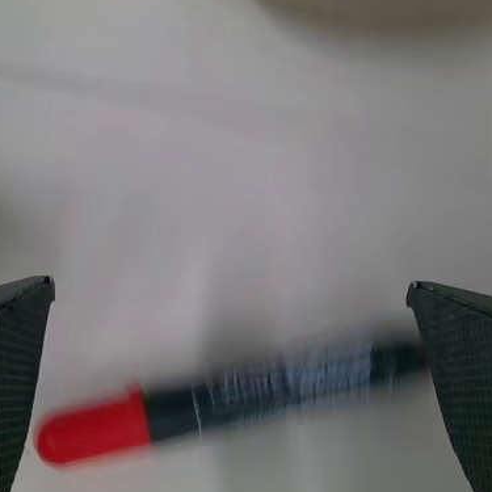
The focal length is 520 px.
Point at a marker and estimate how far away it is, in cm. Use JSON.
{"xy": [310, 375], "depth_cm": 16.1}
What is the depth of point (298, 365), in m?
0.16
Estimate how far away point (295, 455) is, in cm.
15.8
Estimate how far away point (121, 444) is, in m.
0.16
